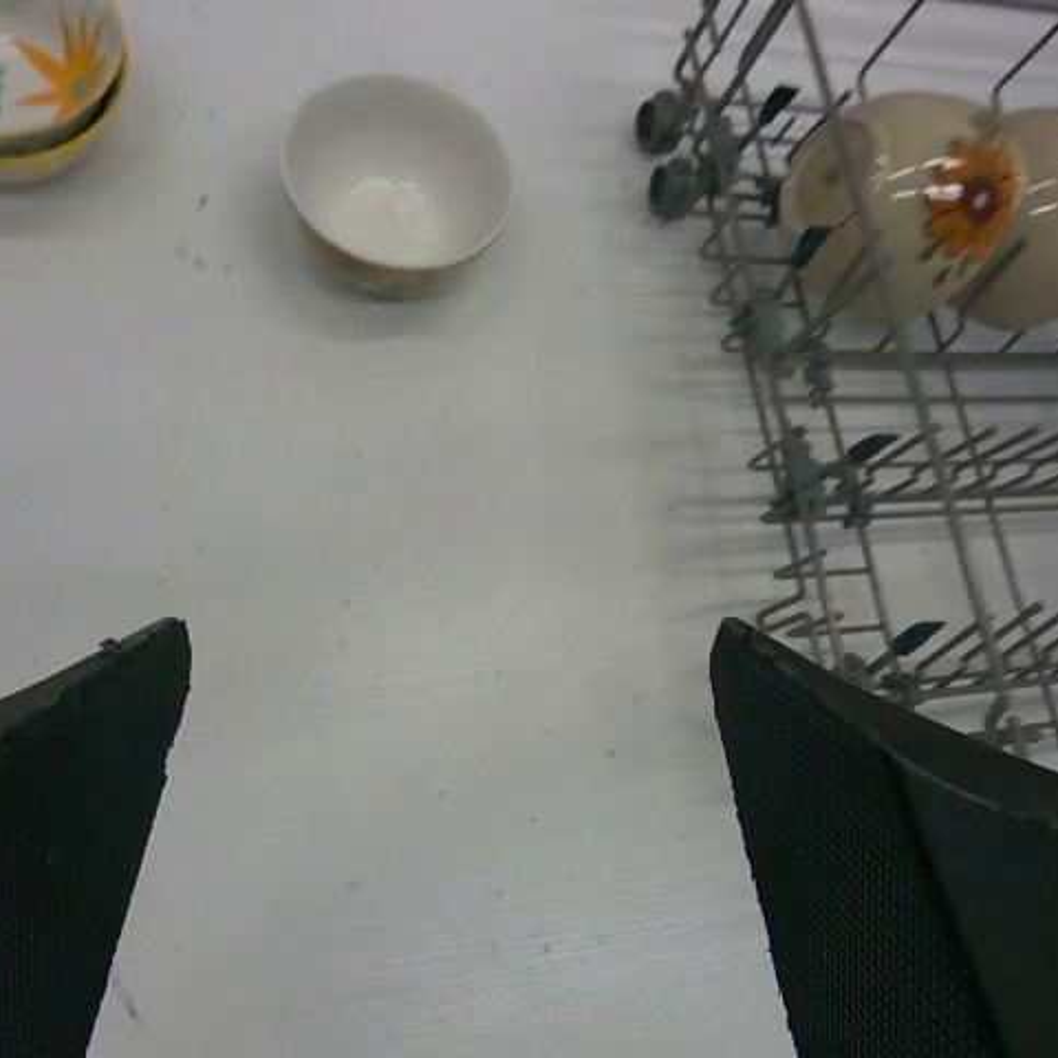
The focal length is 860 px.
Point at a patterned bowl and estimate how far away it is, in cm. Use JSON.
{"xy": [12, 76], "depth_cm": 41.8}
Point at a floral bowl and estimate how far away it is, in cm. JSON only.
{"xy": [937, 166], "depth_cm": 38.9}
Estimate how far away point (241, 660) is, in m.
0.385
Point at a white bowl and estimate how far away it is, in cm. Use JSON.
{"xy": [397, 177], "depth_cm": 47.4}
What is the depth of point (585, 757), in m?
0.409
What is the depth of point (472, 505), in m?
0.433
